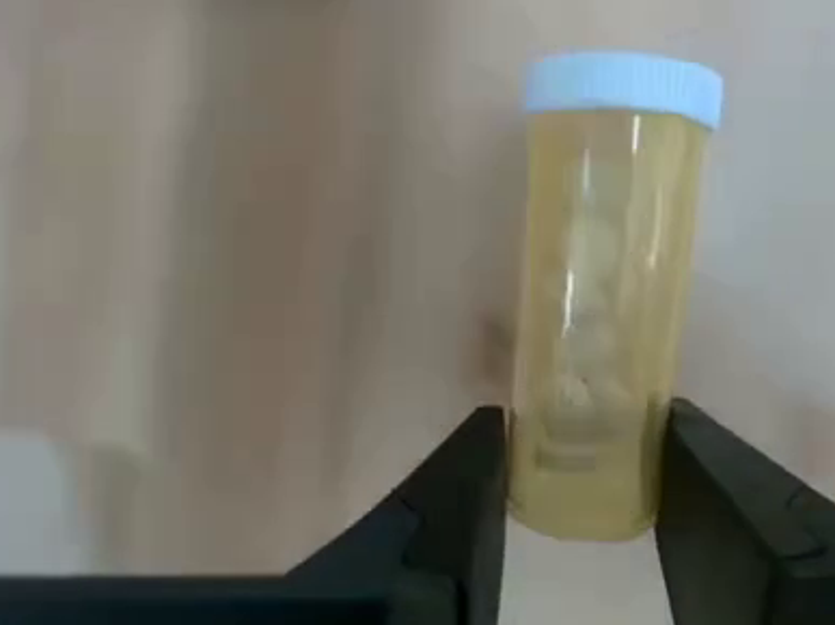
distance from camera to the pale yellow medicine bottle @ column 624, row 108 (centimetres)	8
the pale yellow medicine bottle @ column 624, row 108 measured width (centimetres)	2
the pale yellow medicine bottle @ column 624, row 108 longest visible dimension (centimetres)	6
